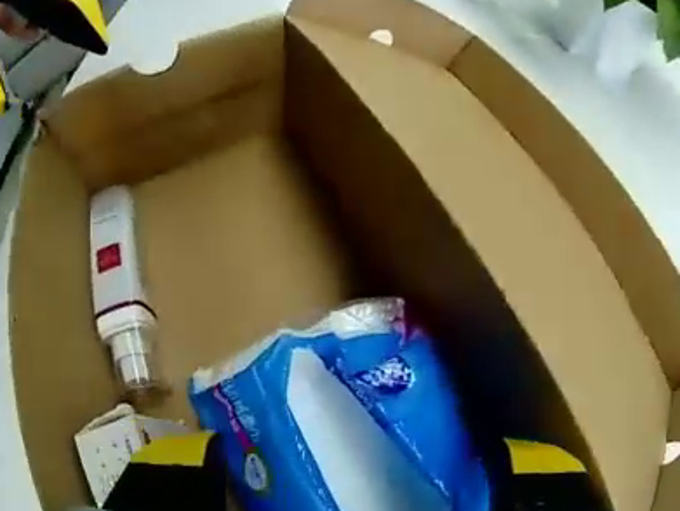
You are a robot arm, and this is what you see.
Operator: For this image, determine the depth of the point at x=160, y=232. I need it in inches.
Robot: 8.0
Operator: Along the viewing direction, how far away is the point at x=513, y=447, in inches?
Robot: 3.5
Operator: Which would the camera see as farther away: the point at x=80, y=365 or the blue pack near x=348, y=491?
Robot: point at x=80, y=365
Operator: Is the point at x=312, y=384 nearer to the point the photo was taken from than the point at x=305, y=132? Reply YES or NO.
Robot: YES
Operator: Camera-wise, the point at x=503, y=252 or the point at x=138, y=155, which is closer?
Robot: point at x=503, y=252
